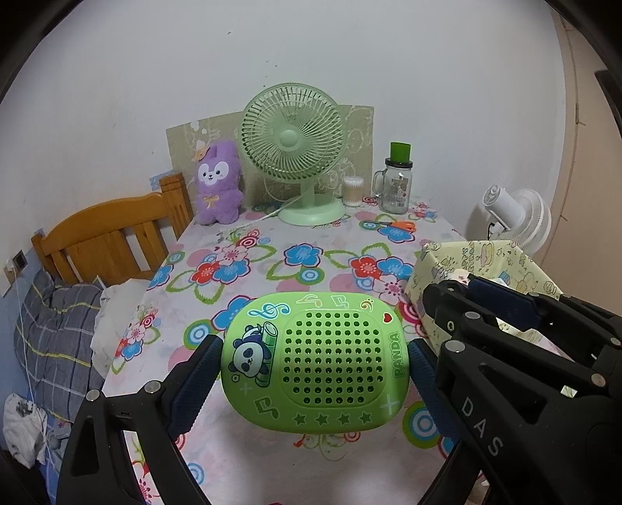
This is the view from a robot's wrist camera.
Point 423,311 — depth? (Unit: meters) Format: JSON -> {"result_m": 0.292}
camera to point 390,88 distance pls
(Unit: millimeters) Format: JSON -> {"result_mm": 503}
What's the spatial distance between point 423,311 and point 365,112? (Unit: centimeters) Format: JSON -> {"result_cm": 55.8}
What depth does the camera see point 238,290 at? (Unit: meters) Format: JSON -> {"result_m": 0.379}
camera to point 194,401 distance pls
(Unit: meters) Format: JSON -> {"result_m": 0.074}
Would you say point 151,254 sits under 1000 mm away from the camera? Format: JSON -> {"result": true}
